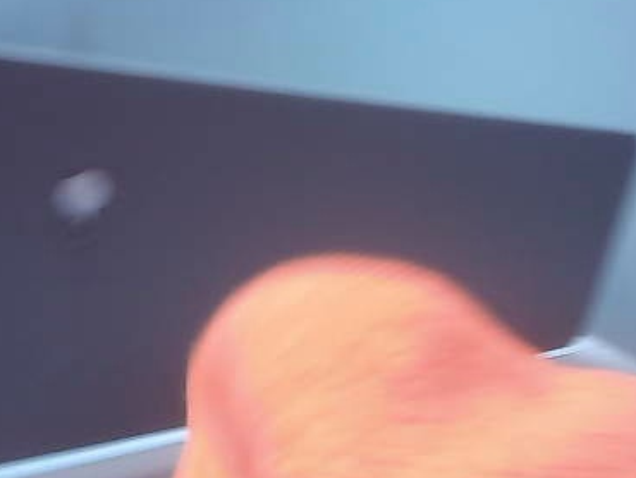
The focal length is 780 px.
Is the spot at (40, 214) nearer to the camera than the spot at (559, 341), or the other way round?
a. the spot at (559, 341)
b. the spot at (40, 214)
b.
Compare the depth of the spot at (193, 236) and the spot at (497, 12); which is closer to the camera?
a. the spot at (193, 236)
b. the spot at (497, 12)
a.
Estimate depth: the spot at (284, 147).
a. 64.7 centimeters
b. 126.8 centimeters
c. 33.0 centimeters
d. 248.5 centimeters
a.
Is the spot at (23, 428) less than 100 centimeters from the camera?
a. No
b. Yes
b.
depth of the spot at (85, 71)
a. 76.1 centimeters
b. 108.6 centimeters
c. 53.3 centimeters
c.
